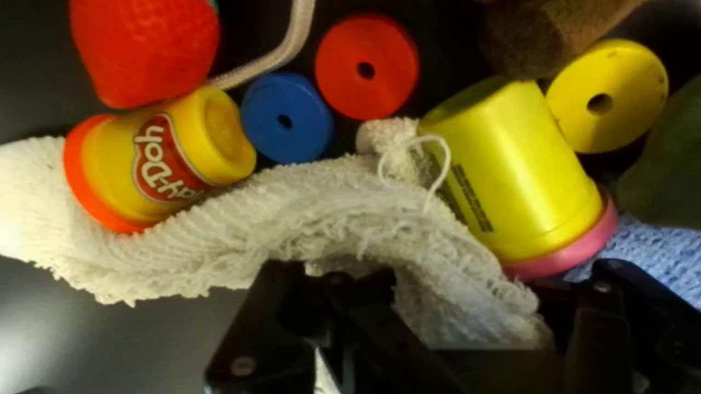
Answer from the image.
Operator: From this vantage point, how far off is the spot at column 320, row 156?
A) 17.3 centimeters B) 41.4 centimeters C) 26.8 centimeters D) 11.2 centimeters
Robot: A)
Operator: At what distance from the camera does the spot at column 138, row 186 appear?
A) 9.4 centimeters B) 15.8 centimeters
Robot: B)
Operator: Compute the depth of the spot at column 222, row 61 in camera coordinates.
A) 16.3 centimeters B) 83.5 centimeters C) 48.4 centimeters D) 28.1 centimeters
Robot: A)
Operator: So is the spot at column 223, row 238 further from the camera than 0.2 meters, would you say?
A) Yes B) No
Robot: B)
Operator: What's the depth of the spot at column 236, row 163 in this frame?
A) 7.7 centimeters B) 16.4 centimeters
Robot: B)
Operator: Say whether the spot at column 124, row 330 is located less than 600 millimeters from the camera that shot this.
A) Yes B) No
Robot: A)
